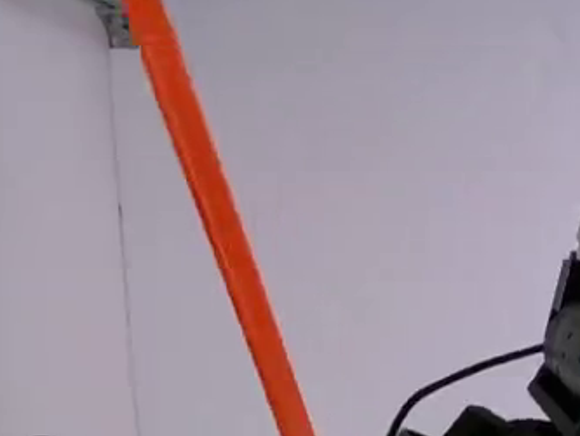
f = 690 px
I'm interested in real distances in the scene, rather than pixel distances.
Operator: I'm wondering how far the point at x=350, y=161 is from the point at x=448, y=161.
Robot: 11.1 centimetres.
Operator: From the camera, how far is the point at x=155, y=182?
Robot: 80.6 centimetres.
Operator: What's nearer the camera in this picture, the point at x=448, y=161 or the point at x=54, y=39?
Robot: The point at x=54, y=39.
